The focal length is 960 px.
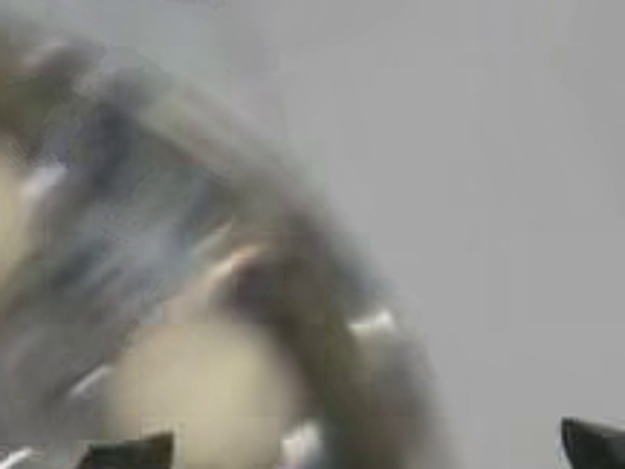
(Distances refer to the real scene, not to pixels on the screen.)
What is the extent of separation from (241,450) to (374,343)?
2.50 inches

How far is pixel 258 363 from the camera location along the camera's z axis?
0.359 m

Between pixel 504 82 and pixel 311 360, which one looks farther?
pixel 504 82

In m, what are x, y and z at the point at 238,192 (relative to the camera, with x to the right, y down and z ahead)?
(-0.029, -0.017, 0.388)

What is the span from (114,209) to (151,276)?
0.031 metres

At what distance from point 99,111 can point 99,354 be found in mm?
97

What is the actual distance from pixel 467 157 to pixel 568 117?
0.082 metres

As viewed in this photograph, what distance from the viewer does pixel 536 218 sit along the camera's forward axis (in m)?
0.578

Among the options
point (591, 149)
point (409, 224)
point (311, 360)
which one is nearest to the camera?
point (311, 360)

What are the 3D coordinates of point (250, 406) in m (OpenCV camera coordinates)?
(-0.023, 0.063, 0.356)

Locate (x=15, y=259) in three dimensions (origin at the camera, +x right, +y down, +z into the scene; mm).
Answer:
(-112, 9, 368)

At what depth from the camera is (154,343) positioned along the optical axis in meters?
0.367

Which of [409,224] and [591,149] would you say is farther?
[409,224]

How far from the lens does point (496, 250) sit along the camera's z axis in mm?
601

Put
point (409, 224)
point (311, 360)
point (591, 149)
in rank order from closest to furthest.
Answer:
point (311, 360), point (591, 149), point (409, 224)

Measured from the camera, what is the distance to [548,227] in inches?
22.41

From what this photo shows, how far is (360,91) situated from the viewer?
0.718 meters

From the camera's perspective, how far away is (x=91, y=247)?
0.389 metres

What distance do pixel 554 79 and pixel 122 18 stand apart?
439 millimetres

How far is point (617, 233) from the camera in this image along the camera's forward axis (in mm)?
529

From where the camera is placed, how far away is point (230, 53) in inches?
33.60

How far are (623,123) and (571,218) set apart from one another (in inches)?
2.46
